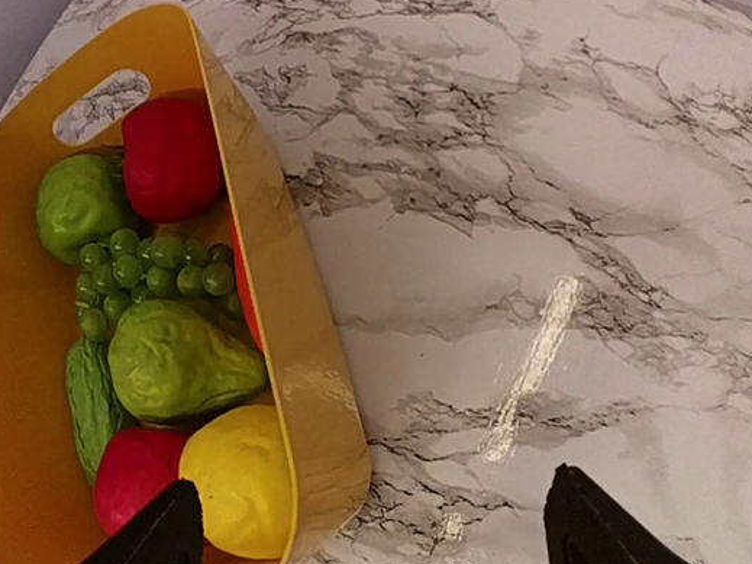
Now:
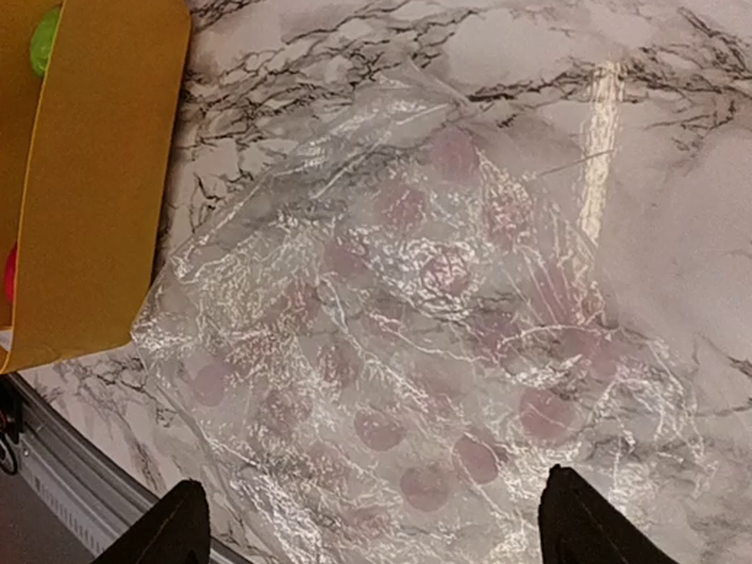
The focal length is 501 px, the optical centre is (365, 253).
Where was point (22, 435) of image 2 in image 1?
out of view
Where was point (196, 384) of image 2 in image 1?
out of view
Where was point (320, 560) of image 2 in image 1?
out of view
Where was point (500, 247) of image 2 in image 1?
out of view
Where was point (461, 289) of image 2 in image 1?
out of view
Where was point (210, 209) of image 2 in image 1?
hidden
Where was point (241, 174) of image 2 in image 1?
hidden
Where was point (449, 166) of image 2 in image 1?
out of view
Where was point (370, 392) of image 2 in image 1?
out of view
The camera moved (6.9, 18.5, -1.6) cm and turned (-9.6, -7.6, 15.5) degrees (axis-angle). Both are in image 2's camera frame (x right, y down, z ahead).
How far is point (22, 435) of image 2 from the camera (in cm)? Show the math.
In image 1: out of view, so can't triangulate
Depth by eye ≈ 47.8 cm
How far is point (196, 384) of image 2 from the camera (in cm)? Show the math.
In image 1: out of view, so can't triangulate
Depth by eye ≈ 32.0 cm
